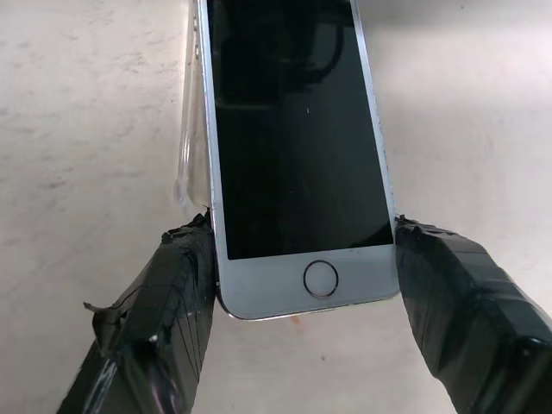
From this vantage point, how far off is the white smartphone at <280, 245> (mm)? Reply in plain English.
The white smartphone at <280, 245> has a depth from the camera of 94 millimeters.

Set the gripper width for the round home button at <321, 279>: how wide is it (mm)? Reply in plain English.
Edge to edge, the round home button at <321, 279> spans 10 millimeters.

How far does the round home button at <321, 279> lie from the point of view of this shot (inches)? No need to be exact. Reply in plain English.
The z-distance from the camera to the round home button at <321, 279> is 4 inches.

